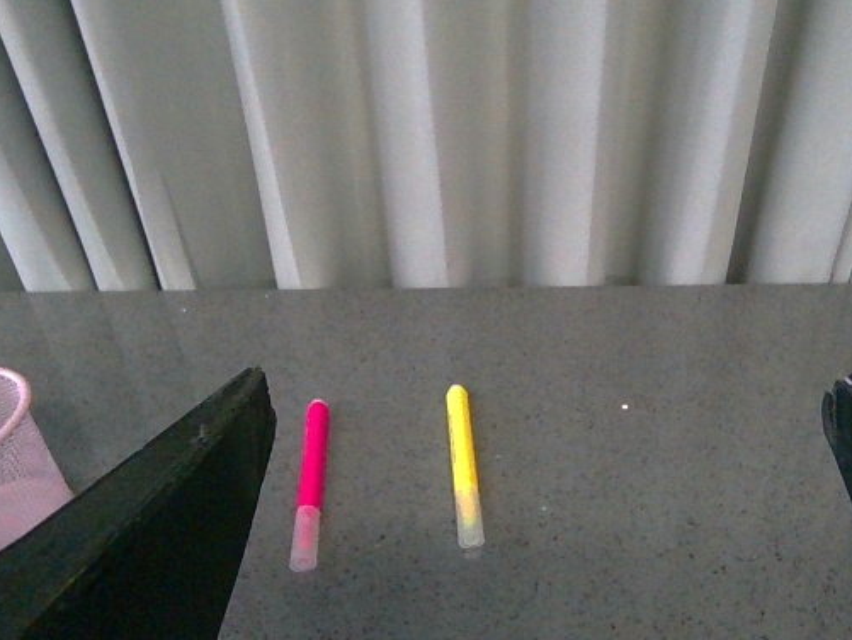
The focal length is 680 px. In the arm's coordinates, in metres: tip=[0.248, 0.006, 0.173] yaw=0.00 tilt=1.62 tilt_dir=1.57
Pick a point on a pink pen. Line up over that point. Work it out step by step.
Pink pen: at (310, 485)
Spot straight below the gripper: below the picture
Gap right in the picture ≈ -0.129 m
Gap up in the picture ≈ 0.237 m
Picture right, in the arm's axes = (cos(yaw), sin(yaw)) = (cos(0.00), sin(0.00)) = (1.000, 0.000)
Picture up, in the arm's axes = (-sin(yaw), cos(yaw)) = (0.000, 1.000)
Move = gap right × picture right + gap up × picture up = -0.129 × (1.000, 0.000) + 0.237 × (0.000, 1.000) = (-0.129, 0.237) m
Target = tip + move = (0.248, 0.006) + (-0.129, 0.237) = (0.119, 0.243) m
Distance to move = √((-0.129)² + 0.237²) = 0.270 m
Lined up before the move (within 0.02 m)? 0.270 ≥ 0.02, so no
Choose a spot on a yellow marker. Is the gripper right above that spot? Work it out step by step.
Yellow marker: at (461, 451)
Spot straight below the gripper: below the picture
Gap right in the picture ≈ -0.032 m
Gap up in the picture ≈ 0.265 m
Picture right, in the arm's axes = (cos(yaw), sin(yaw)) = (cos(0.00), sin(0.00)) = (1.000, 0.000)
Picture up, in the arm's axes = (-sin(yaw), cos(yaw)) = (0.000, 1.000)
Move = gap right × picture right + gap up × picture up = -0.032 × (1.000, 0.000) + 0.265 × (0.000, 1.000) = (-0.032, 0.265) m
Target = tip + move = (0.248, 0.006) + (-0.032, 0.265) = (0.216, 0.271) m
Distance to move = √((-0.032)² + 0.265²) = 0.267 m
Lined up (within 0.02 m)? 0.267 ≥ 0.02, so no
